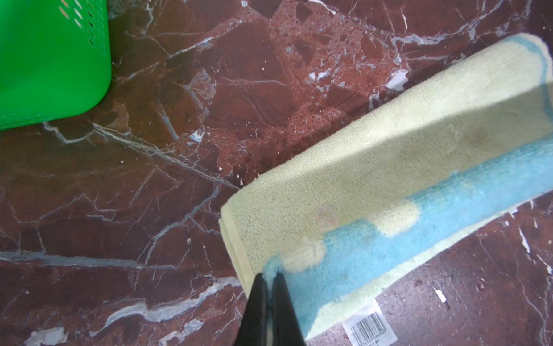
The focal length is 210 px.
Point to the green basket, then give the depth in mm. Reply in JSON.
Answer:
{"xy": [40, 64], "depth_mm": 115}

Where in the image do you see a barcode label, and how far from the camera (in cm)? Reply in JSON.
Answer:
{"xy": [369, 325], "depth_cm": 15.6}

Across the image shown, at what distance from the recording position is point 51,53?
0.385 ft

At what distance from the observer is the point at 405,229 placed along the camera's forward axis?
99 millimetres

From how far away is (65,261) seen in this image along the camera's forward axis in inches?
6.44

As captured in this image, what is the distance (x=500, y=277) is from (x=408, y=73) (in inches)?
6.27

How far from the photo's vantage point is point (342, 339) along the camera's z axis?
155mm

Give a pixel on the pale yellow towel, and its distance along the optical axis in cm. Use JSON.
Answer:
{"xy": [409, 151], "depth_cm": 15.1}

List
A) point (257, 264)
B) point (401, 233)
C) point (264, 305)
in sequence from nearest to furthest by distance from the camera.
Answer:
1. point (264, 305)
2. point (401, 233)
3. point (257, 264)

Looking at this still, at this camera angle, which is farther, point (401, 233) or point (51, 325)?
point (51, 325)

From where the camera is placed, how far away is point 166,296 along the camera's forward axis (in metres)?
0.16

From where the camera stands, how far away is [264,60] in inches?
7.03

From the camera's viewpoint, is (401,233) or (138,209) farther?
(138,209)

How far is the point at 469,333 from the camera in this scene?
0.15 meters

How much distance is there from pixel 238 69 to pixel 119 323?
8.29 inches

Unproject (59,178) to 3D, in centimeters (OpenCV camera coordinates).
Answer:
(-18.2, 0.4, 17.0)

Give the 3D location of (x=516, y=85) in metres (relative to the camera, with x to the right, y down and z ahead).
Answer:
(0.175, -0.060, 0.154)

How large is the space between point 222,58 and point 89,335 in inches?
9.11

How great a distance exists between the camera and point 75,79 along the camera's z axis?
0.14m

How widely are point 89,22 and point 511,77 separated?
12.30 inches
